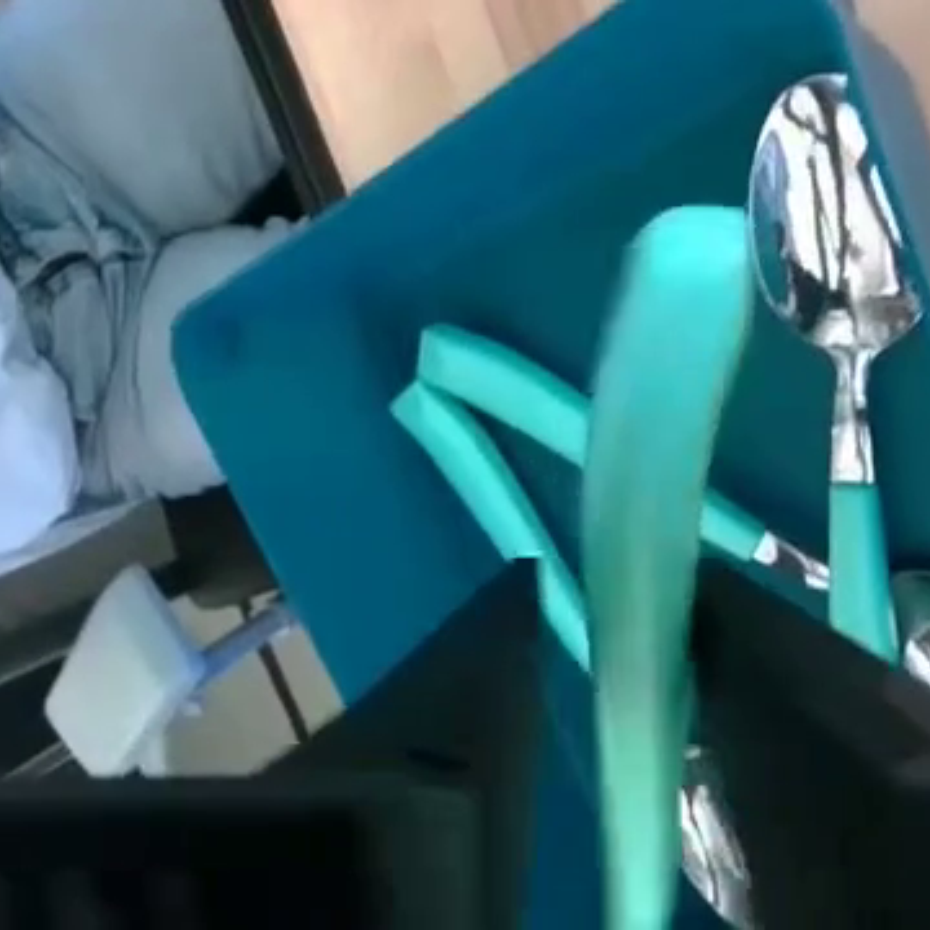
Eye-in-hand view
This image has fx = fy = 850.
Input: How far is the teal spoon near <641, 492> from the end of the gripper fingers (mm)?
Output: 17 mm.
